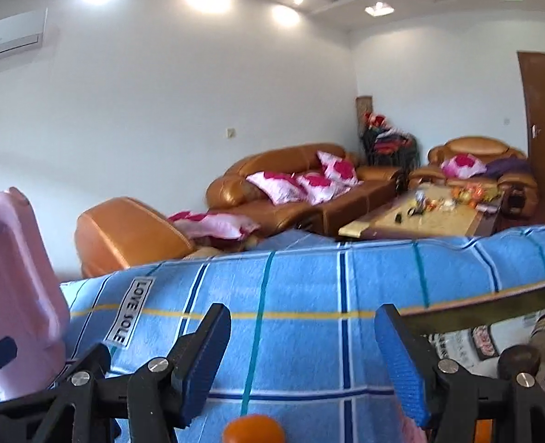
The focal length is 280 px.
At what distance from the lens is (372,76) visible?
386.8 centimetres

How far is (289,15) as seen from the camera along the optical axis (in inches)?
118.21

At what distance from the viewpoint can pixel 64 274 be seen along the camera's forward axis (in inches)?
66.75

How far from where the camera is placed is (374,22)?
3.48 m

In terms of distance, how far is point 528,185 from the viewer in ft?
6.50

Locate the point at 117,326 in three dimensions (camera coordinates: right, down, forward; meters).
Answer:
(-0.176, 0.114, 0.267)

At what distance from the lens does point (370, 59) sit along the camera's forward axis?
3.80 metres

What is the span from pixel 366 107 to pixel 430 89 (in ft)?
3.53

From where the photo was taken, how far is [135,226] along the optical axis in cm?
101.5

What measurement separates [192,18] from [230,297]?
290.6 cm

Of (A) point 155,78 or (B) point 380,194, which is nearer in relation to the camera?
(A) point 155,78

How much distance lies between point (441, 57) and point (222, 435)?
14.856 ft

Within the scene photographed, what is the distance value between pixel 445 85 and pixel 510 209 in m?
2.08

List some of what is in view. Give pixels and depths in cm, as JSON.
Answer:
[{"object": "blue checked cloth", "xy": [298, 286], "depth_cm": 27.1}, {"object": "orange", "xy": [254, 439], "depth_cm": 13.5}]

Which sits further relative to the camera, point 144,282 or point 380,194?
point 380,194

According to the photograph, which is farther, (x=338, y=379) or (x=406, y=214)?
(x=406, y=214)

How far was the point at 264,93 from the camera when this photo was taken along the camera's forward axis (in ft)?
9.41

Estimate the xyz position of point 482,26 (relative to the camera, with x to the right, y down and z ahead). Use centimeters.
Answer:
(280.0, -281.5, 241.8)
